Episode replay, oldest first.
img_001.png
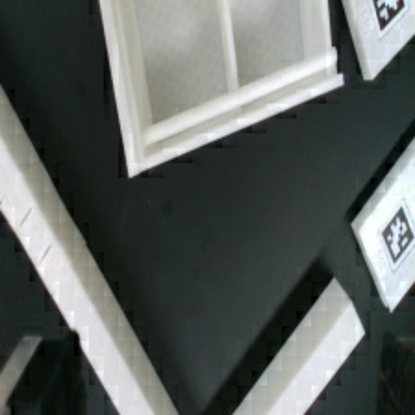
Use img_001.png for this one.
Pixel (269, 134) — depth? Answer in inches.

9.5

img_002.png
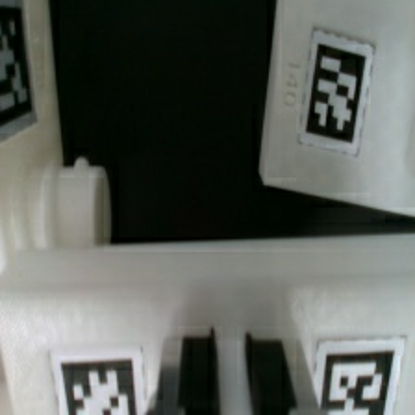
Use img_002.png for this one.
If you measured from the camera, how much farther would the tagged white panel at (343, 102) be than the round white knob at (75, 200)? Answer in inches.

0.8

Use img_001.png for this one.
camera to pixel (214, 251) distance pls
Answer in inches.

9.9

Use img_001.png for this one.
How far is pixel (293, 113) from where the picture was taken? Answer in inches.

9.4

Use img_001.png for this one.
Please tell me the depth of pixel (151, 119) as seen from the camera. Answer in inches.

8.9

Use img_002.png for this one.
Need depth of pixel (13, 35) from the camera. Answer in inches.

3.8

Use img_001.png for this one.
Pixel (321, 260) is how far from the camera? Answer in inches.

10.1

